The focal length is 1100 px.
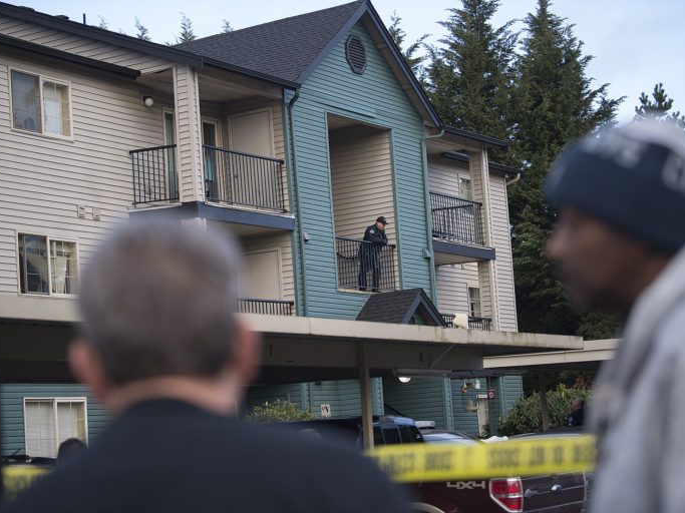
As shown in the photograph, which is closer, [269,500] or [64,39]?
[269,500]

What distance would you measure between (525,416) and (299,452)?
31.6m

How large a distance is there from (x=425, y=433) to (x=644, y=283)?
13543mm

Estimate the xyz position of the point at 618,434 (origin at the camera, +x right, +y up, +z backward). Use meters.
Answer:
(0.51, -0.33, -2.03)

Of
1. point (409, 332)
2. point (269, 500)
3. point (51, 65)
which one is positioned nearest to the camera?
point (269, 500)

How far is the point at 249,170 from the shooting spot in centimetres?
2468

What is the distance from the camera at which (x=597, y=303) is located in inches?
87.3

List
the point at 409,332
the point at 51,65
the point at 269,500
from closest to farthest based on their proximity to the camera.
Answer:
1. the point at 269,500
2. the point at 409,332
3. the point at 51,65

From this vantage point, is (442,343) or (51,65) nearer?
(442,343)

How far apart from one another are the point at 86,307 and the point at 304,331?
43.0 ft

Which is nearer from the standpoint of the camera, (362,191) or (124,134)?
(124,134)

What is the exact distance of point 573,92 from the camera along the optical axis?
51419mm

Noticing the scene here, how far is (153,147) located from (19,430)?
20.2 ft

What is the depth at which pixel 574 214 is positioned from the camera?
221 cm

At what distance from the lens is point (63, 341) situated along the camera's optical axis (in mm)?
13033

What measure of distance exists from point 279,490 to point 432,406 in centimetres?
2987

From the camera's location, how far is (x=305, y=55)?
2631cm

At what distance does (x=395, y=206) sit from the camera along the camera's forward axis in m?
27.9

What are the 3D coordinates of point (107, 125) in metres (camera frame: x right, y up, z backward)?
(-4.82, 2.69, -22.67)

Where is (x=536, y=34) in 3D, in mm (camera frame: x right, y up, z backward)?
(9716, 11152, -55446)

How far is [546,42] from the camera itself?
5335 cm

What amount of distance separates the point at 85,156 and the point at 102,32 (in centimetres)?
257

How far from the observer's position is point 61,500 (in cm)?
174
